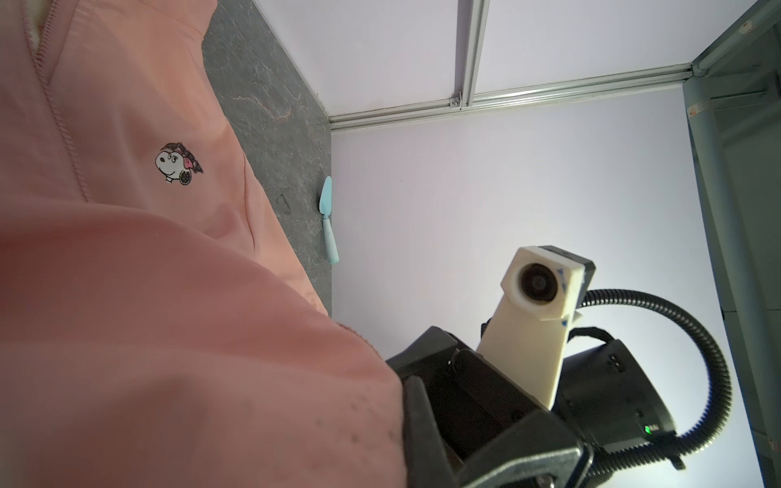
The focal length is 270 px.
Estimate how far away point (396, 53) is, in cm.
61.9
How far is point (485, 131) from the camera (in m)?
0.77
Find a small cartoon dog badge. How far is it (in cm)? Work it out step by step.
Location: (177, 165)
Endpoints: (164, 174), (191, 153)
Span in the image = √((191 - 164)² + (174 - 153)²) = 34 px
Physical span ≈ 3.3 cm
Depth = focal length × physical span / span in the image = 270 × 3.3 / 34 = 26.2 cm
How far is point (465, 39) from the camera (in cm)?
58.2
